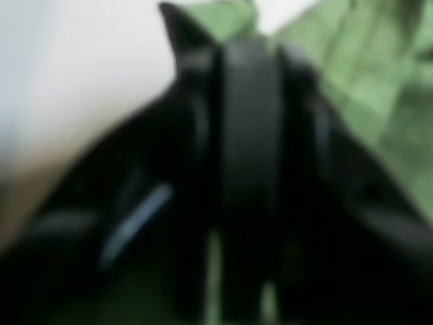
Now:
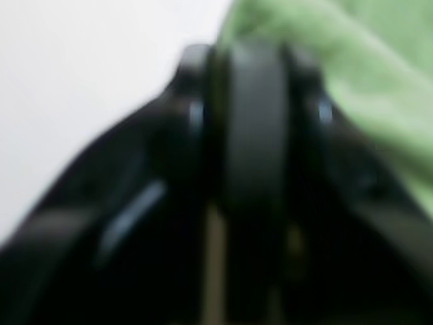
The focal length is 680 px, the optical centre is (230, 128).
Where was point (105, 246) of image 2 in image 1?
on the gripper
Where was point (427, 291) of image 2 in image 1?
on the gripper
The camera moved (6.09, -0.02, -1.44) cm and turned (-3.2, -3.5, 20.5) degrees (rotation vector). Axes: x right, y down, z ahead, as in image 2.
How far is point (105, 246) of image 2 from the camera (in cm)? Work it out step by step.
In image 1: it moves with the camera, so can't triangulate
Depth by eye ≈ 7.8 cm
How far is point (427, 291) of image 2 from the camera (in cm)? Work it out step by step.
In image 1: it moves with the camera, so can't triangulate
Depth by eye ≈ 6.9 cm
